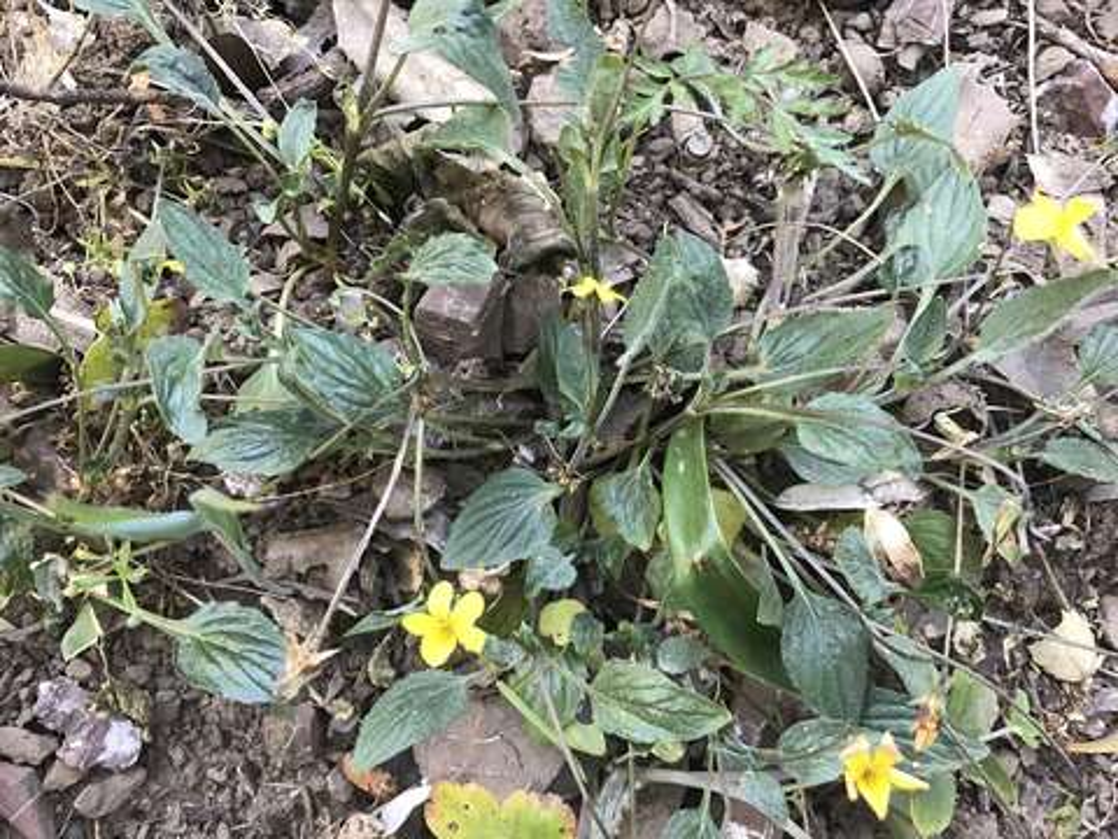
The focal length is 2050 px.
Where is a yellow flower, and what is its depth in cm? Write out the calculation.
Pixel: (448, 625)
Edges: (420, 653), (480, 595)
Apparent size = √((480 - 420)² + (653 - 595)²) = 83 px
Actual size ≈ 1.9 cm
Distance = focal length · actual size / apparent size = 2050 · 1.9 / 83 = 46.9 cm
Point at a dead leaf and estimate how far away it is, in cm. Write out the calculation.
Pixel: (893, 546)
Edges: (869, 509), (918, 581)
Apparent size = √((918 - 869)² + (581 - 509)²) = 87 px
Actual size ≈ 2.1 cm
Distance = focal length · actual size / apparent size = 2050 · 2.1 / 87 = 49.5 cm
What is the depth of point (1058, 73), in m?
0.60
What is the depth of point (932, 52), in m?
0.60
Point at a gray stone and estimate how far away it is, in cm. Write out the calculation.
Pixel: (110, 793)
Edges: (75, 809), (145, 772)
Apparent size = √((145 - 75)² + (809 - 772)²) = 79 px
Actual size ≈ 2.0 cm
Distance = focal length · actual size / apparent size = 2050 · 2.0 / 79 = 51.9 cm
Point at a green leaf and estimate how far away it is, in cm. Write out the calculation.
Pixel: (711, 562)
Edges: (671, 436), (751, 674)
Apparent size = √((751 - 671)² + (674 - 436)²) = 251 px
Actual size ≈ 6.1 cm
Distance = focal length · actual size / apparent size = 2050 · 6.1 / 251 = 49.8 cm
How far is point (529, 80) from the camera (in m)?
0.58
